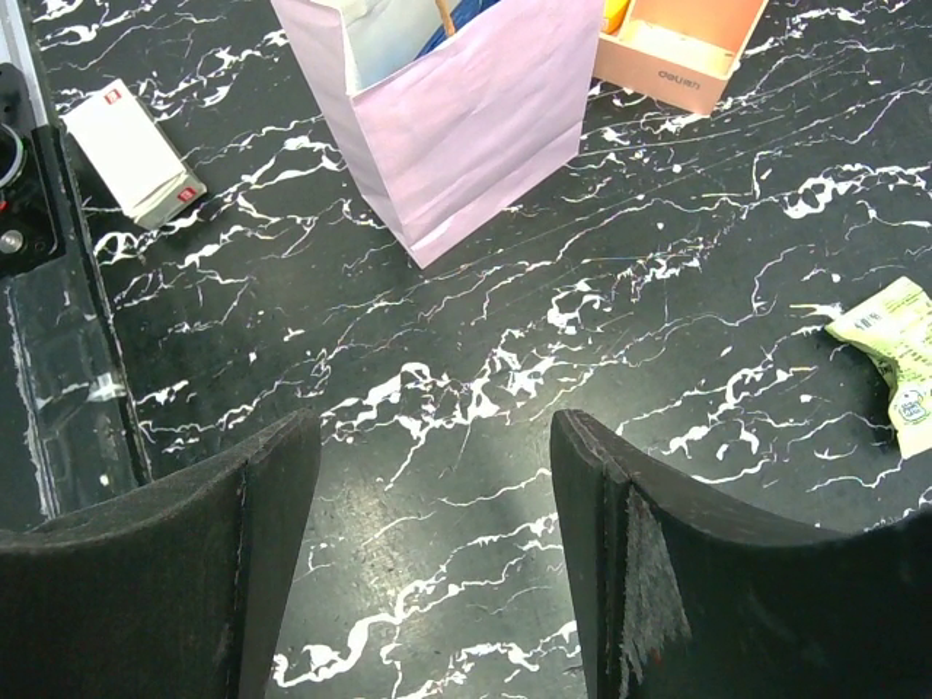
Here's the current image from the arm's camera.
What is the forward (approach-axis) distance from the jaw tips to the bag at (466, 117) in cm? Leave out the unit.
=> 18.6
Tell me if the tool tip is pointed at the bag with no more than 3 cm of miss. Write 1 for yes and 0 for no.
=> 1
